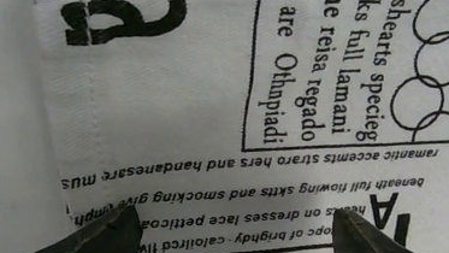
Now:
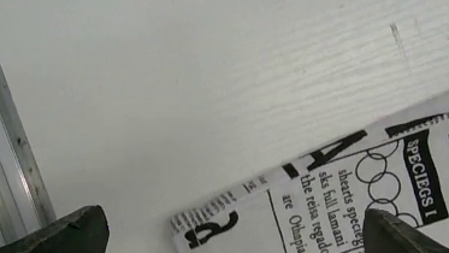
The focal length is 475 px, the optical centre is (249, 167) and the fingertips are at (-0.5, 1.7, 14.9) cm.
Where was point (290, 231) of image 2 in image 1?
[268, 81]
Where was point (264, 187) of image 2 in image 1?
out of view
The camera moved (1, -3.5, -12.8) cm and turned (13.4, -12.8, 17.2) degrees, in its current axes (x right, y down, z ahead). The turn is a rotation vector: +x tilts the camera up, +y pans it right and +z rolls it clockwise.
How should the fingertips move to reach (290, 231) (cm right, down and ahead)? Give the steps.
In image 1: (268, 81)
Lens distortion: small
Without the rotation = (268, 81) rotated by (-13.4, 12.8, -17.2) degrees = (364, 173)
Disparity in x = 364 - 290 = 74 px
Pixels from centre = 364 - 249 = 115 px
Depth = (focal length * move right - pixels from centre * move ahead) / disparity = (475 * 1 - 115 * (-12.8)) / 74 = (475 - (-1472)) / 74 = 1947 / 74 = 26.3 cm
Right of the camera = (x - centre x) * depth / focal length = (290 - 249) * 26.3 / 475 = 2.3 cm
Down from the camera = (y - centre y) * depth / focal length = (231 - 167) * 26.3 / 475 = 3.5 cm
Offset = (right, down, depth) - fingertips = (2.3, 3.5, 26.3) - (-0.5, 1.7, 14.9) = (2.8, 1.8, 11.4) cm
Is that point where the fingertips would close? no
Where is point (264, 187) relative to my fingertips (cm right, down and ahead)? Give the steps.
In image 1: out of view, so can't triangulate
Depth by eye: about 26.7 cm
Right of the camera = (x - centre x) * depth / focal length = (264 - 249) * 26.7 / 475 = 0.8 cm
Down from the camera = (y - centre y) * depth / focal length = (187 - 167) * 26.7 / 475 = 1.1 cm
Offset = (right, down, depth) - fingertips = (0.8, 1.1, 26.7) - (-0.5, 1.7, 14.9) = (1.3, -0.6, 11.8) cm
Is that point where the fingertips would close? no
